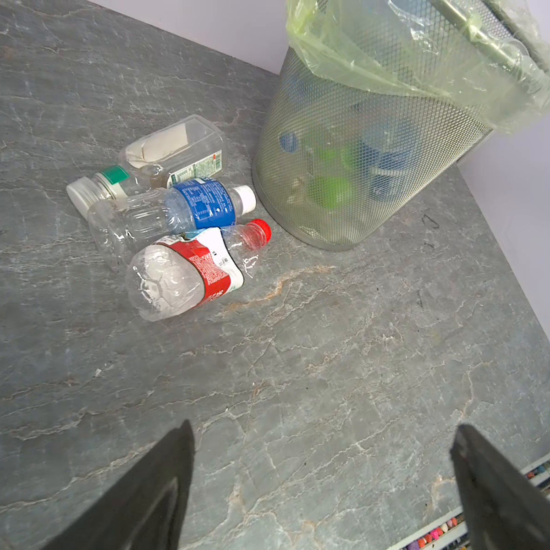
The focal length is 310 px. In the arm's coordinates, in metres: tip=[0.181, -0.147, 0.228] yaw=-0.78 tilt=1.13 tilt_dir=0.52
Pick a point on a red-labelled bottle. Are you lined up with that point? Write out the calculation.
Red-labelled bottle: pixel (184, 277)
Going straight down, the gripper lands at: (182, 480)
Error right in the picture ≈ -0.040 m
Error up in the picture ≈ 0.127 m
Picture right, in the arm's axes = (cos(yaw), sin(yaw)) = (cos(-0.78), sin(-0.78)) = (0.711, -0.703)
Picture up, in the arm's axes = (-sin(yaw), cos(yaw)) = (0.703, 0.711)
Move = error right · picture right + error up · picture up = -0.040 · (0.711, -0.703) + 0.127 · (0.703, 0.711) = (0.061, 0.118) m
Target = tip + move = (0.181, -0.147) + (0.061, 0.118) = (0.242, -0.029) m
Length of the move = √(0.061² + 0.118²) = 0.133 m
Lined up (within 0.02 m)? 0.133 ≥ 0.02, so no
